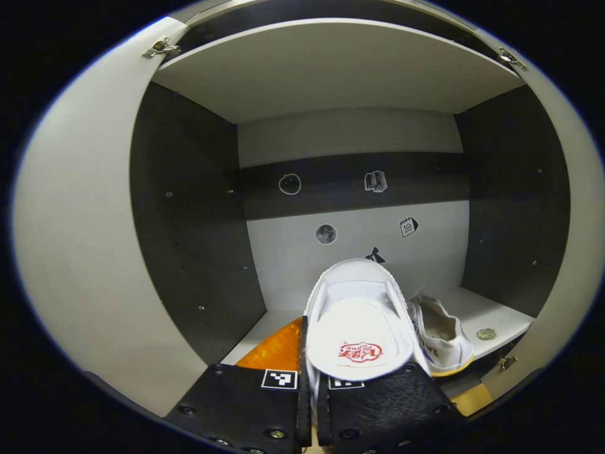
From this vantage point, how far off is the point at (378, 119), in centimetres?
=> Depth: 21.5 cm.
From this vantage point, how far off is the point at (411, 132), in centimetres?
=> Depth: 21.4 cm.
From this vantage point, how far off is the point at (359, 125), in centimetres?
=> Depth: 21.9 cm.
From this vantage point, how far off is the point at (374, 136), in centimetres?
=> Depth: 22.1 cm.
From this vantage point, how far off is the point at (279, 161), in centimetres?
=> Depth: 23.8 cm.
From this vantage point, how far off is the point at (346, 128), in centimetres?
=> Depth: 22.2 cm.
